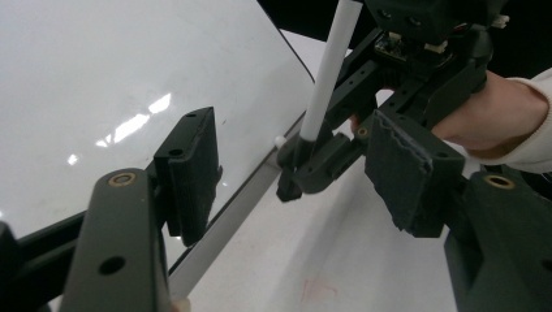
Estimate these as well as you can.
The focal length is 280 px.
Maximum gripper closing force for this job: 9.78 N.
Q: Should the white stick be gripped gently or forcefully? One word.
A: Gently
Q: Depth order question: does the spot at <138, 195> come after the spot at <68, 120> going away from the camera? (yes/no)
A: No.
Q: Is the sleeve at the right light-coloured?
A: Yes, it is.
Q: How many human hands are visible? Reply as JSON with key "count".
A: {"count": 1}
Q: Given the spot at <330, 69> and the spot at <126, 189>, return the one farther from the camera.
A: The spot at <330, 69>.
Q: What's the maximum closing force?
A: The maximum closing force is 9.78 N.
